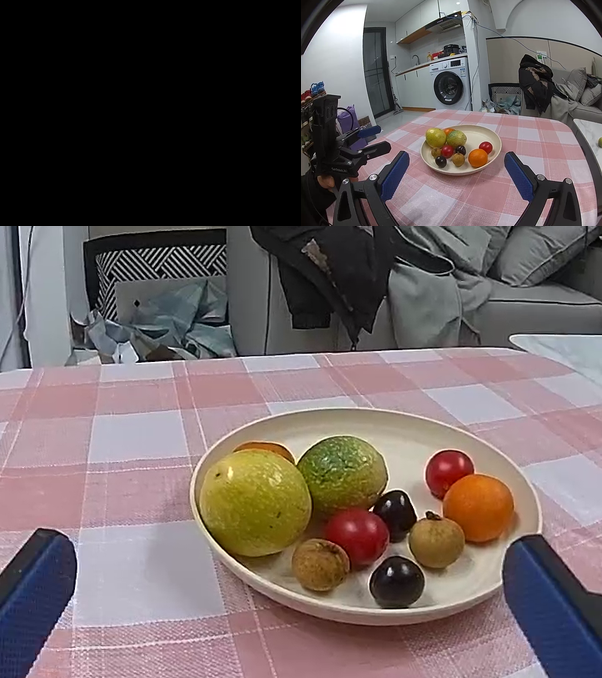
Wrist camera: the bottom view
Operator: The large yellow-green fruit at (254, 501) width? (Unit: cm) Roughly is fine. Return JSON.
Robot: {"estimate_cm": 5}
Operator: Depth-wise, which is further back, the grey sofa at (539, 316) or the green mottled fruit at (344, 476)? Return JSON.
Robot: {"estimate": "grey sofa"}
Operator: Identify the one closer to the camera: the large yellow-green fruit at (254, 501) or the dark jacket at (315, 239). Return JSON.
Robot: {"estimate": "large yellow-green fruit"}
